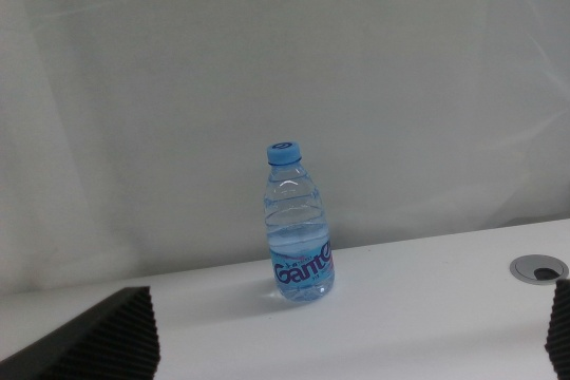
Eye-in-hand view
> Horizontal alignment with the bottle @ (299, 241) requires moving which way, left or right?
Looks like left.
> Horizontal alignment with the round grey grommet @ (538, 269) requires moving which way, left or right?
Looks like right.
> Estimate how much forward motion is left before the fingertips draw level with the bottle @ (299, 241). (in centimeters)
Around 33.7 centimeters to go.
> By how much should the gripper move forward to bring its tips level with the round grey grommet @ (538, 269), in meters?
0.349 meters.
